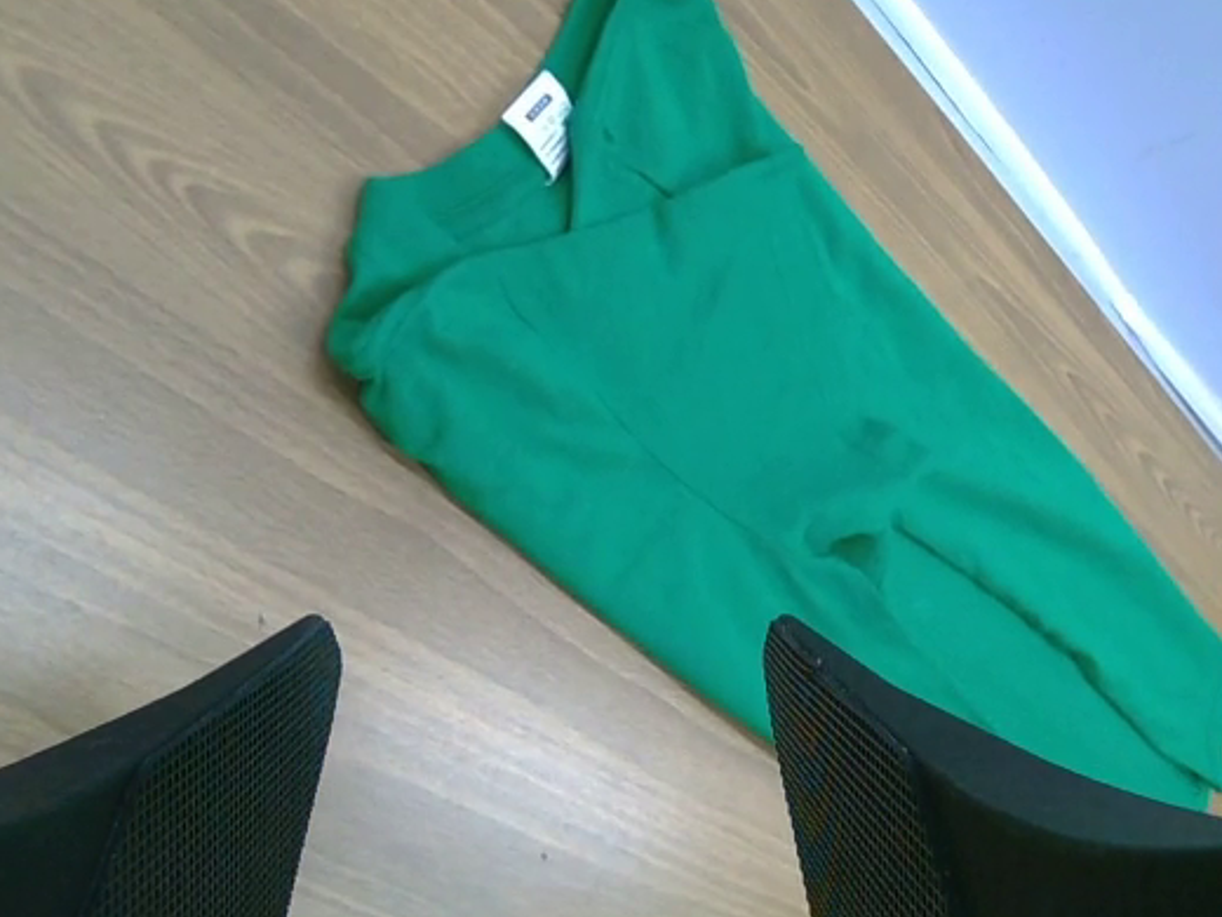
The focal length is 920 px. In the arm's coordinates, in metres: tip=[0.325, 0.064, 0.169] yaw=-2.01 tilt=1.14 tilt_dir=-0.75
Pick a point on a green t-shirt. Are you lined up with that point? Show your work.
Green t-shirt: pixel (659, 358)
Where the gripper would land if lowered straight down: (274, 646)
Error right in the picture ≈ 0.142 m
Error up in the picture ≈ 0.114 m
Picture right, in the arm's axes = (cos(yaw), sin(yaw)) = (cos(-2.01), sin(-2.01)) = (-0.425, -0.905)
Picture up, in the arm's axes = (-sin(yaw), cos(yaw)) = (0.905, -0.425)
Move = error right × picture right + error up × picture up = 0.142 × (-0.425, -0.905) + 0.114 × (0.905, -0.425) = (0.043, -0.177) m
Target = tip + move = (0.325, 0.064) + (0.043, -0.177) = (0.368, -0.113) m
Distance to move = √(0.043² + (-0.177)²) = 0.182 m
Lined up (within 0.02 m)? 0.182 ≥ 0.02, so no
